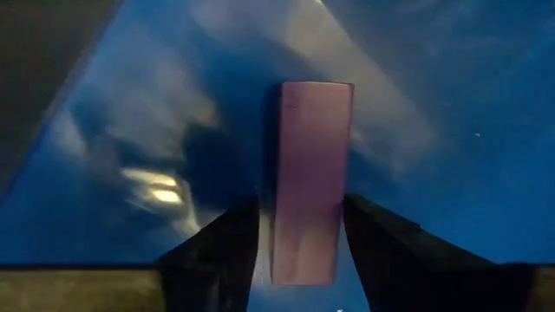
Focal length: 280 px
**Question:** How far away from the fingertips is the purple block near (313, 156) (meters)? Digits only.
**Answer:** 0.024

